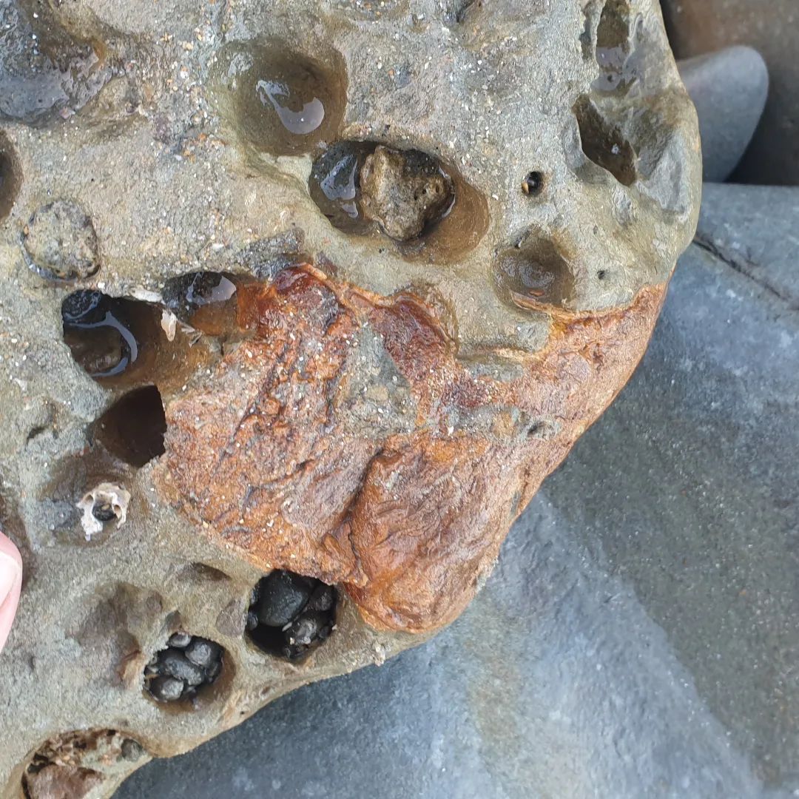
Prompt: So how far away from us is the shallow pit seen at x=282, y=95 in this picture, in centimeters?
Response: 20.6

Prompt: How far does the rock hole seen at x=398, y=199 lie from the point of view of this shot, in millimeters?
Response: 204

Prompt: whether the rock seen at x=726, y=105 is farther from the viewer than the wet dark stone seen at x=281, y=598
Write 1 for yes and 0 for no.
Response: 1

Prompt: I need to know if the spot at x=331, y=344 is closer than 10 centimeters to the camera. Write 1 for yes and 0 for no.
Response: 0

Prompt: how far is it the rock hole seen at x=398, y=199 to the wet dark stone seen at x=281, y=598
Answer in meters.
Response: 0.076

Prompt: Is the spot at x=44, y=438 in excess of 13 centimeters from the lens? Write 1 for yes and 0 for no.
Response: 1

